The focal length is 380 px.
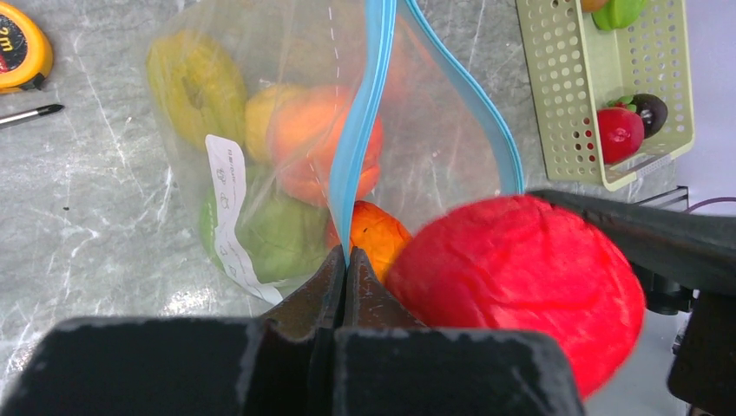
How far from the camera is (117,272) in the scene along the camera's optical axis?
0.971 feet

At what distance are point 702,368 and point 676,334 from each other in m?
0.771

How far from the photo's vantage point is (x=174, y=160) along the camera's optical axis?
12.10 inches

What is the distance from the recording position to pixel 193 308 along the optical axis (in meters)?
0.324

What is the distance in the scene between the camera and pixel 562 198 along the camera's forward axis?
0.116 metres

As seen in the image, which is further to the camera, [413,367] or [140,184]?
[140,184]

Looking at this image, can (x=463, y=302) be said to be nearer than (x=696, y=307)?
Yes

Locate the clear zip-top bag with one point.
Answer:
(286, 172)

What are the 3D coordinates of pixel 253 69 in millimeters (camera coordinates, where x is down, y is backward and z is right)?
(-120, -319, -97)

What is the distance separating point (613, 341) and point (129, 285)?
33.1 cm

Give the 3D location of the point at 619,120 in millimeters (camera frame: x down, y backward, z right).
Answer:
(-115, -472, 321)

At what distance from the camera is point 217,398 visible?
30 millimetres

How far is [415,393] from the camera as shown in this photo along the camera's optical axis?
1.19 inches

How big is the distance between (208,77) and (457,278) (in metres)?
0.276

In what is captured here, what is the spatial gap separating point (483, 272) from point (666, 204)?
749 millimetres

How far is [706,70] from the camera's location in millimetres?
597

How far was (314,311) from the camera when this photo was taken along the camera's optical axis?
8.3 cm

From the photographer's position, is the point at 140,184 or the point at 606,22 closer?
the point at 140,184
